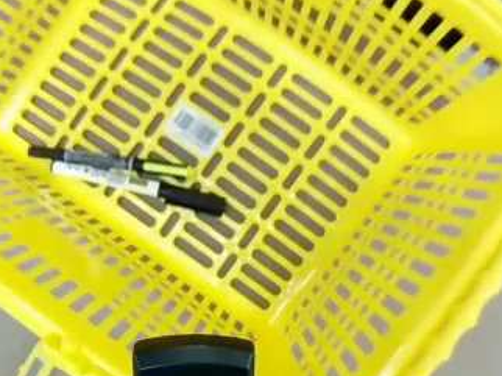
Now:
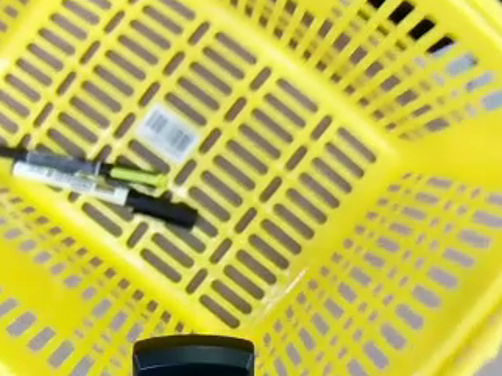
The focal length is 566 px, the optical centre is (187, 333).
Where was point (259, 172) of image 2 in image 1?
[281, 161]
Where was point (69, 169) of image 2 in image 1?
[104, 165]
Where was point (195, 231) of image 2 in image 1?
[224, 218]
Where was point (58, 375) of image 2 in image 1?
[97, 333]
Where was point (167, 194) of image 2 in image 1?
[197, 185]
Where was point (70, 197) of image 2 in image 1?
[107, 191]
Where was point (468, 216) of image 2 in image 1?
[471, 177]
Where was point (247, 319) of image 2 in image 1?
[275, 299]
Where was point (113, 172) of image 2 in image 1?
[145, 166]
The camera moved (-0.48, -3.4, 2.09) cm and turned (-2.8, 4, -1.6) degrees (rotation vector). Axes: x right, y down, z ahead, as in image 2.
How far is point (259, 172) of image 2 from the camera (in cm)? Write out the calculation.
In image 1: (281, 161)
Lens distortion: too large to triangulate
Depth ≈ 37.7 cm
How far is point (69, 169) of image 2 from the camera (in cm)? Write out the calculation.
In image 1: (104, 165)
Lens distortion: too large to triangulate
Depth ≈ 37.5 cm
